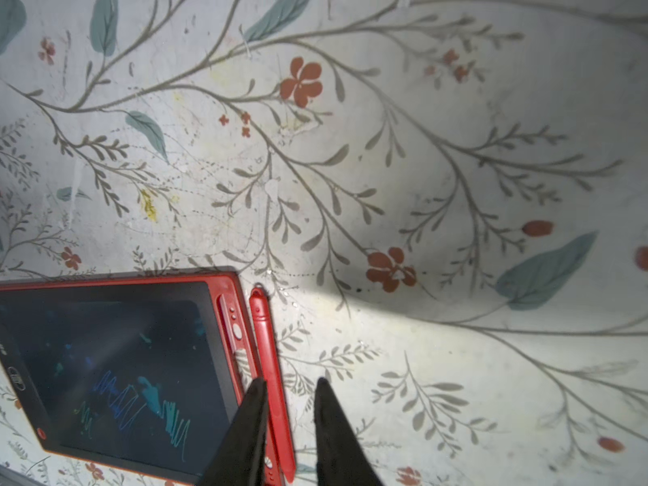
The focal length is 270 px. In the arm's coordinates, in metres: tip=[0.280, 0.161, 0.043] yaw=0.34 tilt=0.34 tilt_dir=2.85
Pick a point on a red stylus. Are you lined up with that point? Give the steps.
Red stylus: at (259, 302)
Going straight down, the gripper lands at: (314, 333)
Error right in the picture ≈ -0.026 m
Error up in the picture ≈ 0.012 m
Picture right, in the arm's axes = (cos(yaw), sin(yaw)) = (cos(0.34), sin(0.34)) = (0.943, 0.333)
Picture up, in the arm's axes = (-sin(yaw), cos(yaw)) = (-0.333, 0.943)
Move = error right × picture right + error up × picture up = -0.026 × (0.943, 0.333) + 0.012 × (-0.333, 0.943) = (-0.029, 0.003) m
Goal = tip + move = (0.280, 0.161) + (-0.029, 0.003) = (0.251, 0.164) m
Distance to move = √((-0.029)² + 0.003²) = 0.029 m
Lined up (within 0.02 m)? 0.029 ≥ 0.02, so no
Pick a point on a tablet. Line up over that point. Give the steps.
Tablet: at (116, 353)
Going straight down, the gripper lands at: (314, 333)
Error right in the picture ≈ -0.124 m
Error up in the picture ≈ -0.035 m
Picture right, in the arm's axes = (cos(yaw), sin(yaw)) = (cos(0.34), sin(0.34)) = (0.943, 0.333)
Picture up, in the arm's axes = (-sin(yaw), cos(yaw)) = (-0.333, 0.943)
Move = error right × picture right + error up × picture up = -0.124 × (0.943, 0.333) + (-0.035) × (-0.333, 0.943) = (-0.105, -0.074) m
Goal = tip + move = (0.280, 0.161) + (-0.105, -0.074) = (0.175, 0.087) m
Distance to move = √((-0.105)² + (-0.074)²) = 0.128 m
Lined up to begin with (within 0.02 m)? 0.128 ≥ 0.02, so no
